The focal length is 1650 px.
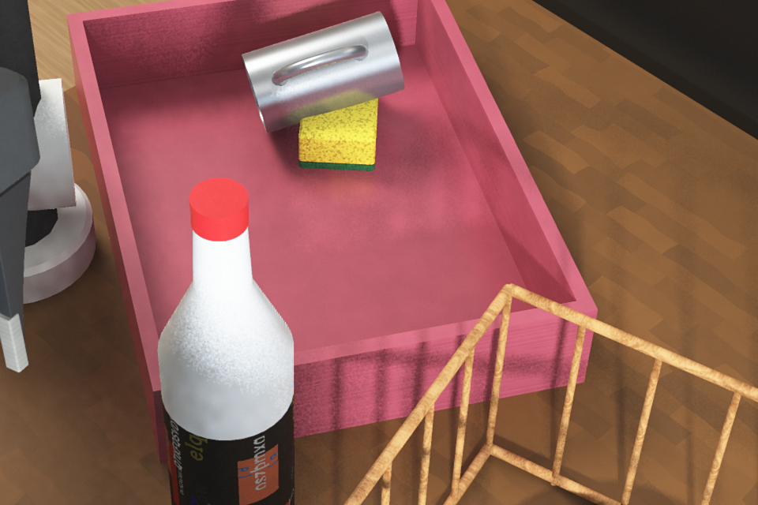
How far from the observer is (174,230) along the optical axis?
1.246 m

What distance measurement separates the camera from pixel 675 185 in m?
1.304

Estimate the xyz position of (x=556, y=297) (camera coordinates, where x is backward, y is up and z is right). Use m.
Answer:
(-1.152, -0.032, 0.124)

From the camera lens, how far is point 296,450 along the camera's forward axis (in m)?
1.107

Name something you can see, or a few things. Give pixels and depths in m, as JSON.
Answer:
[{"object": "mug", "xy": [324, 71], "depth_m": 1.270}]

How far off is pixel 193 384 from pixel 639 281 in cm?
44.8

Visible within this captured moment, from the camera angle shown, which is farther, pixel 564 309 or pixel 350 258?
pixel 350 258

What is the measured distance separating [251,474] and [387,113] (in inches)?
18.68

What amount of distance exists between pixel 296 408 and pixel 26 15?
313 millimetres

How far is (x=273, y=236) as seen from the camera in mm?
1245

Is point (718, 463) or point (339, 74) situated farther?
point (339, 74)

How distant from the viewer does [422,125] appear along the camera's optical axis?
1.341m

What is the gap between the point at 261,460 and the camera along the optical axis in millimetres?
945

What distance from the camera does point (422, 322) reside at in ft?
3.900

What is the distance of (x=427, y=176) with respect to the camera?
129.8 cm

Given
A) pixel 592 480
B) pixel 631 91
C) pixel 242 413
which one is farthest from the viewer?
pixel 631 91

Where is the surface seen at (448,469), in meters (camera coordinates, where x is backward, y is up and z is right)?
(-1.100, -0.145, 0.046)

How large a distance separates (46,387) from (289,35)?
392 mm
